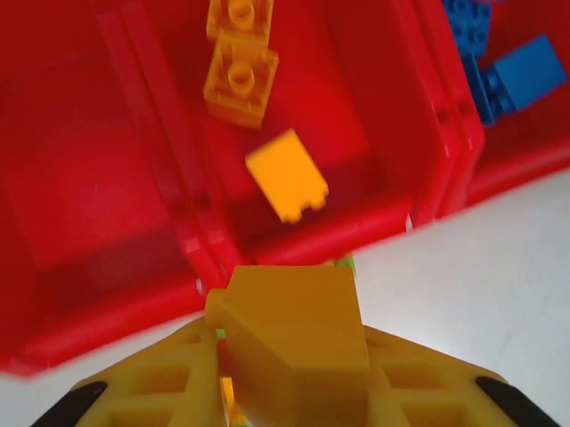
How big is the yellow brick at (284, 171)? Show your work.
True span ≈ 4.0 cm
Edge pixels: (267, 143), (306, 206)
Span in the image = √((306 − 267)² + (206 − 143)²) = 74 px
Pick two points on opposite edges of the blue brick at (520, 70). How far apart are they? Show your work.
True span ≈ 3.3 cm
Edge pixels: (509, 52), (537, 99)
Span in the image = √((537 − 509)² + (99 − 52)²) = 55 px
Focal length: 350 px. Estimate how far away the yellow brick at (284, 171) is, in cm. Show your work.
Distance from the camera = focal length × true span / span in the image = 350 × 4.0 / 74 = 18.9 cm
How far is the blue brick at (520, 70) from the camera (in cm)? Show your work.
Distance from the camera = focal length × true span / span in the image = 350 × 3.3 / 55 = 21.0 cm
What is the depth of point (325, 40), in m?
0.222
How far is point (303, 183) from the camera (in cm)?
19.2
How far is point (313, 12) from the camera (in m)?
0.221
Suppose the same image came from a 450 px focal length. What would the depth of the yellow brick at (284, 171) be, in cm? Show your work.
Distance from the camera = focal length × true span / span in the image = 450 × 4.0 / 74 = 24.3 cm
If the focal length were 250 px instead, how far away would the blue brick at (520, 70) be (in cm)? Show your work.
Distance from the camera = focal length × true span / span in the image = 250 × 3.3 / 55 = 15.0 cm
